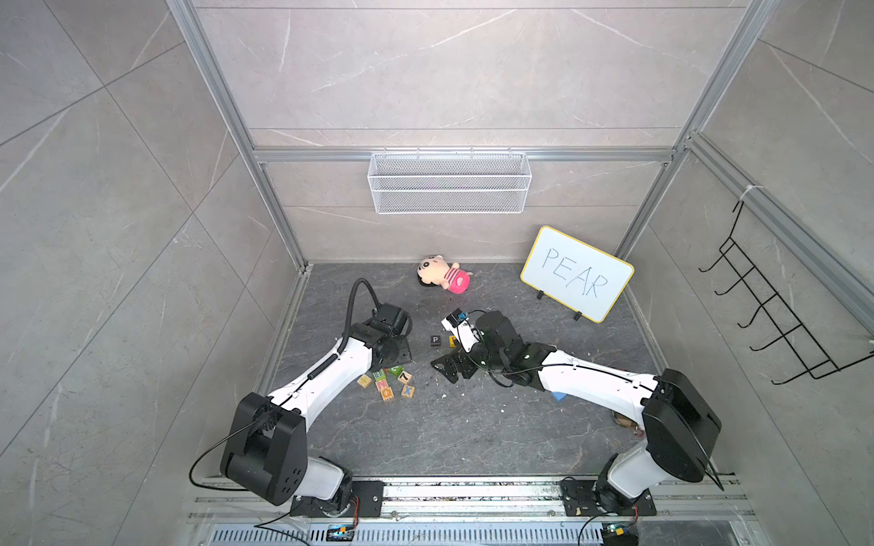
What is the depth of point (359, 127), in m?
0.893
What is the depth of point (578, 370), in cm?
55.3
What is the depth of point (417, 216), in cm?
111.4
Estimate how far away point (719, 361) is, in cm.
83.5
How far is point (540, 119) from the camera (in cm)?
87.9
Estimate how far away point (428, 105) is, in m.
0.844
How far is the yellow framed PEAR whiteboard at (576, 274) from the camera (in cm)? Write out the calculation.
Real size ≈ 20.4 cm
Edge pixels: (561, 303), (590, 245)
Apparent size = √((590 − 561)² + (303 − 245)²) = 65 px
Focal length ≈ 330 px
Depth = focal length × real size ÷ apparent size = 330 × 20.4 ÷ 65 = 103.6 cm
